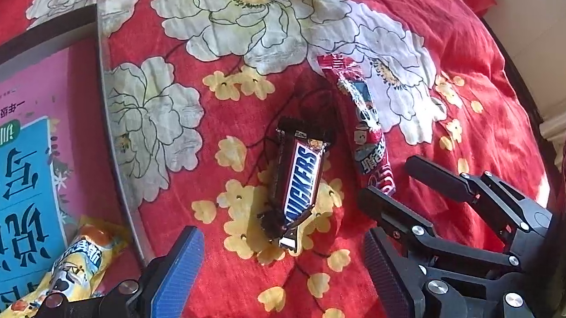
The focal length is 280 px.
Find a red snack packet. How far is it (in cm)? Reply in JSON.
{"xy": [363, 130], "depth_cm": 17.7}
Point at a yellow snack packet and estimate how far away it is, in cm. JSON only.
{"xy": [76, 273], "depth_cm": 9.1}
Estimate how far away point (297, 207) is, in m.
0.16
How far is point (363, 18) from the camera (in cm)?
22.8
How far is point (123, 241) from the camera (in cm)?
14.3
